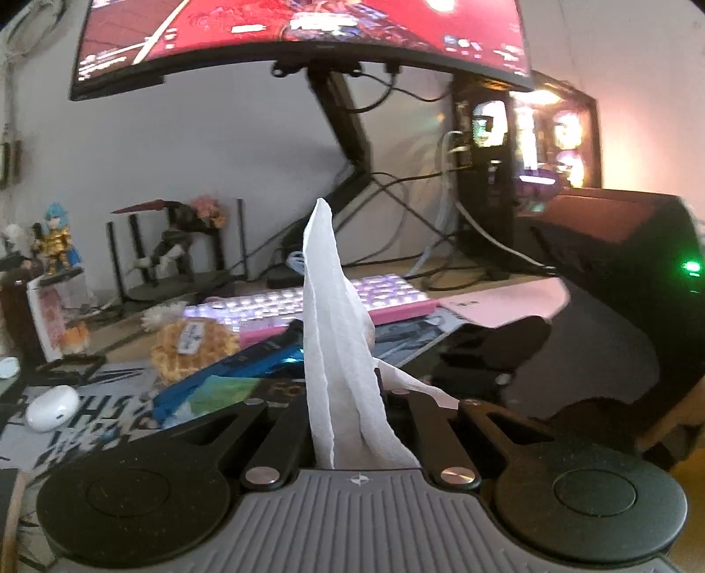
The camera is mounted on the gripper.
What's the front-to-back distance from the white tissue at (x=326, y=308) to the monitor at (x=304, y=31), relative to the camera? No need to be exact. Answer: About 174 mm
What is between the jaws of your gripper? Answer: A white tissue
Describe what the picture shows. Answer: A gripper holds a white tissue in front of a cluttered desk with a lit pink keyboard, figurines, a mounted screen and a black computer case with glowing lights.
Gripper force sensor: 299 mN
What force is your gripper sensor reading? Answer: 299 mN
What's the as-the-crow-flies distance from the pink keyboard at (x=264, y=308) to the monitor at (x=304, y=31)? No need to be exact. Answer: About 330 mm
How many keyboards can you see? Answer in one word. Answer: One
